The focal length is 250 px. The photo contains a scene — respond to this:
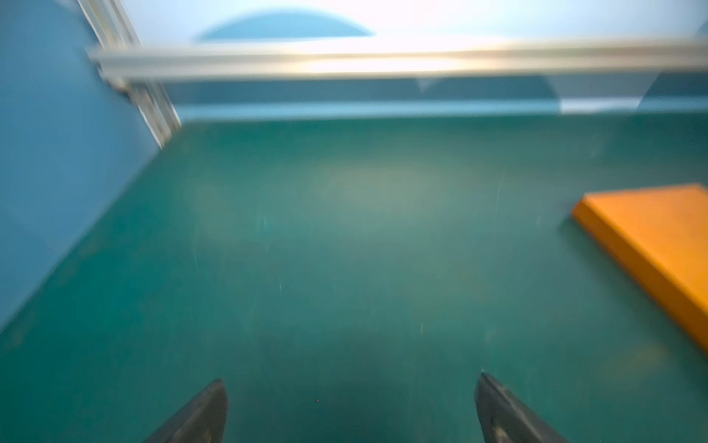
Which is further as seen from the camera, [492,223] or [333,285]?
[492,223]

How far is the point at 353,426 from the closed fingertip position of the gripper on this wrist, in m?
0.061

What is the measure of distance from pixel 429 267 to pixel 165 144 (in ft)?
1.190

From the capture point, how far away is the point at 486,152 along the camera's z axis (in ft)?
1.003

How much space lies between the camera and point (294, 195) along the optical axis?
0.257m

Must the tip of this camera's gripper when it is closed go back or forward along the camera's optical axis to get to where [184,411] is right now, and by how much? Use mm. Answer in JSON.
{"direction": "back", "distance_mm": 22}

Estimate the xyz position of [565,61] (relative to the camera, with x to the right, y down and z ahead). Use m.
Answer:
(0.272, -0.212, 0.313)

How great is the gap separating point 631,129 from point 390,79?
1.101ft

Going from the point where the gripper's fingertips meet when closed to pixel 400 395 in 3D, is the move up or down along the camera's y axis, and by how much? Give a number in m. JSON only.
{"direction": "down", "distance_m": 0.034}

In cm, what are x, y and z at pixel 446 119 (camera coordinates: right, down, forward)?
(14.1, -16.6, 36.2)

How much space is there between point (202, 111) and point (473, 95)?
40.5 centimetres

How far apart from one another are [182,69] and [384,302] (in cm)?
35.8

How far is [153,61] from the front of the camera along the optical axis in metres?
0.304

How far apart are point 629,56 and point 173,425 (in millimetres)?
540

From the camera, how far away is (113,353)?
0.531 ft

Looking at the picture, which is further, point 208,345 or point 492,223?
point 492,223

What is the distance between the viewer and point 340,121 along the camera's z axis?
0.359 m

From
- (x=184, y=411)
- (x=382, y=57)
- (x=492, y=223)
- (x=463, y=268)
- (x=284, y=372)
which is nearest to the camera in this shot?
(x=184, y=411)

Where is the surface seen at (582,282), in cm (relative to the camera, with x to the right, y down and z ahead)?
(18.0, 3.0, 19.2)

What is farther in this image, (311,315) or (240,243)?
(240,243)

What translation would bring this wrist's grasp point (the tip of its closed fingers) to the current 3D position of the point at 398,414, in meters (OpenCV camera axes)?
(0.028, 0.041, 0.045)

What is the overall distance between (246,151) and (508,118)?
1.218ft

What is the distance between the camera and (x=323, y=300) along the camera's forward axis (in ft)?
0.602

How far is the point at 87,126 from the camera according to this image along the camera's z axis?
0.295 metres

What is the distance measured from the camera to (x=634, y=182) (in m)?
0.269

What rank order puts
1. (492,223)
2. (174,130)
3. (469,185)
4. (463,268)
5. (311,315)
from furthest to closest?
1. (174,130)
2. (469,185)
3. (492,223)
4. (463,268)
5. (311,315)

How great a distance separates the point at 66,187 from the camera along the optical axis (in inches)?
10.53
